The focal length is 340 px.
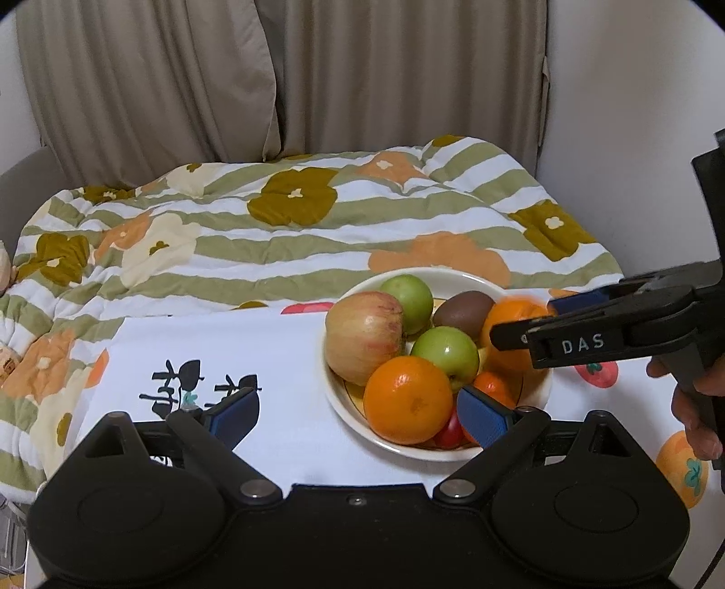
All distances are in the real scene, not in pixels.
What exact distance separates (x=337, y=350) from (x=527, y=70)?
1338 mm

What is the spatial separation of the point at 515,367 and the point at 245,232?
74.1 cm

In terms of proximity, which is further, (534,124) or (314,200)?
(534,124)

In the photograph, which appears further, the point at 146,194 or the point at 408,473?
the point at 146,194

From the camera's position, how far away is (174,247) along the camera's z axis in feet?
2.519

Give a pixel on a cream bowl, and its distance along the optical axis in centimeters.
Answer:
(453,276), 33.2 centimeters

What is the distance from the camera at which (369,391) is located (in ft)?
0.701

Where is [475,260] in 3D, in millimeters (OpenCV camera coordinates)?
(244, -112, 662)

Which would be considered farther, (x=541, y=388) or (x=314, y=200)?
(x=314, y=200)

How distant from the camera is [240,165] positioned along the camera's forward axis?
3.302ft

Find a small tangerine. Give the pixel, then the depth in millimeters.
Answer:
(496, 387), 227 millimeters

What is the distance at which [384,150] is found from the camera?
1107 millimetres

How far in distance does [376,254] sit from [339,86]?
759mm

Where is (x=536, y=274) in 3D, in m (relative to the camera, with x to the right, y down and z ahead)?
(0.373, -0.083, 0.631)

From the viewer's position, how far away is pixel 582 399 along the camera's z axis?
0.255m

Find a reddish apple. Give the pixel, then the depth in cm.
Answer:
(362, 340), 23.3 cm

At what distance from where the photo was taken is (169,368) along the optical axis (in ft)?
0.996

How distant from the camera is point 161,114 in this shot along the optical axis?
952 millimetres

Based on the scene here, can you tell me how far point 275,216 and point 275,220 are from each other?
0.51 inches

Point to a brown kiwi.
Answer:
(461, 311)

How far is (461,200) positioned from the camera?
77.5cm

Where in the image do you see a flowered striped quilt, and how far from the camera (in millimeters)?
(295, 236), 777 millimeters
